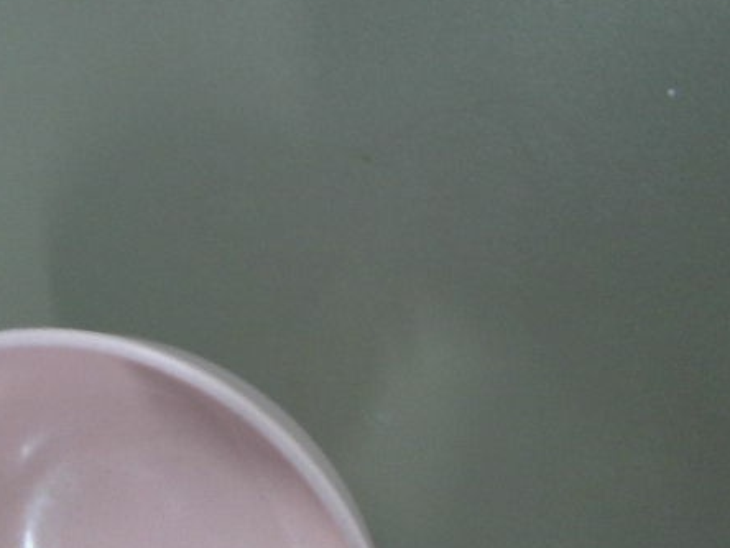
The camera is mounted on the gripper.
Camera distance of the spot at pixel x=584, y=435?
0.254 meters

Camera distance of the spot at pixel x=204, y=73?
0.285 meters

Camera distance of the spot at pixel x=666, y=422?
0.247 meters

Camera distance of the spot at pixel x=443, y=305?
0.265 meters

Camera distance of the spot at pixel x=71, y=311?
0.305 meters

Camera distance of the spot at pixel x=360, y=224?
0.271 meters

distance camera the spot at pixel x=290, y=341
0.280 meters

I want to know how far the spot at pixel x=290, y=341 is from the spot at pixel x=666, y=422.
0.129 meters

